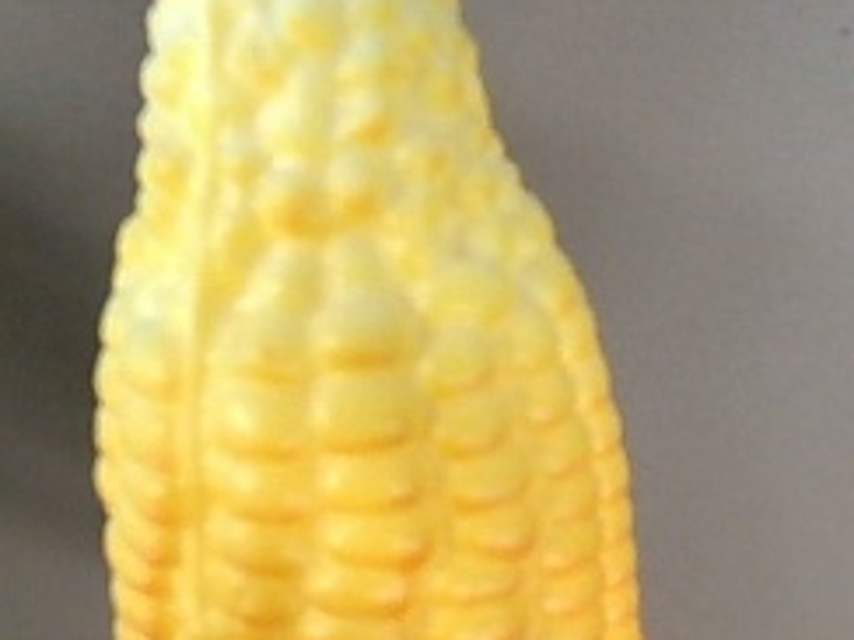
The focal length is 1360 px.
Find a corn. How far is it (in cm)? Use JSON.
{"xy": [358, 424], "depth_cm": 9.4}
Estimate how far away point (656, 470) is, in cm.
34.3
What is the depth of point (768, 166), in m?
0.305
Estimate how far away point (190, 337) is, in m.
0.096
